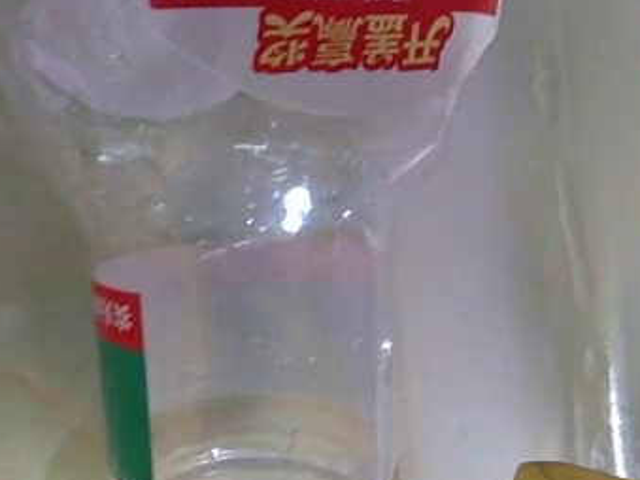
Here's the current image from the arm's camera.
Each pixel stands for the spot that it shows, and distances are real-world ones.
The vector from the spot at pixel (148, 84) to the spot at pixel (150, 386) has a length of 3.9cm.
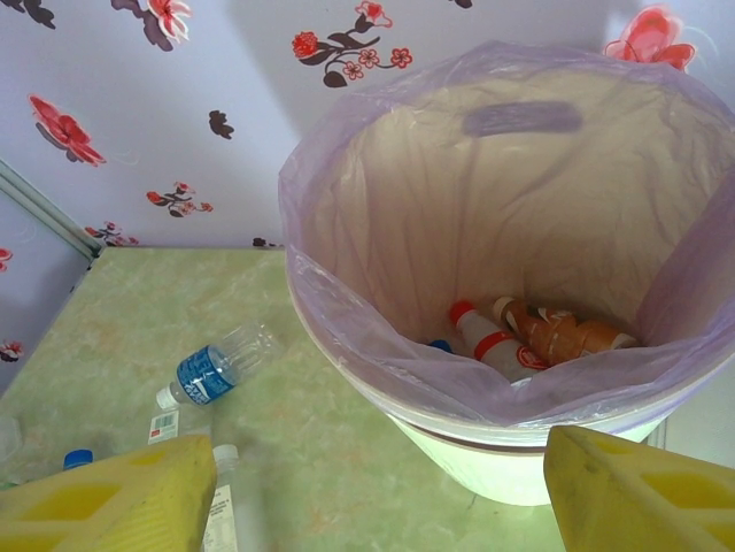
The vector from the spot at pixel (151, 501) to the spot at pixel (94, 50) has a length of 60.3cm.
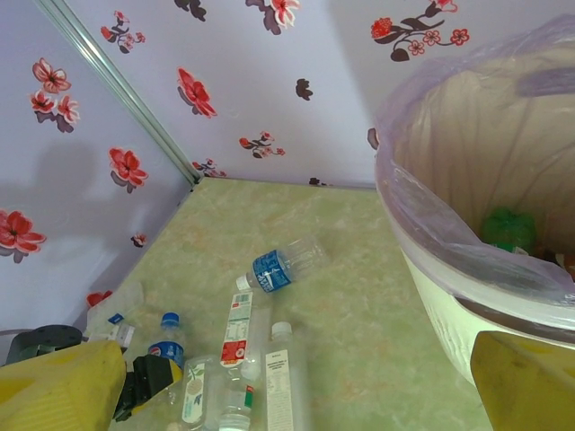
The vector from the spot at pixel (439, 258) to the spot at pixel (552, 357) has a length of 15.0cm.
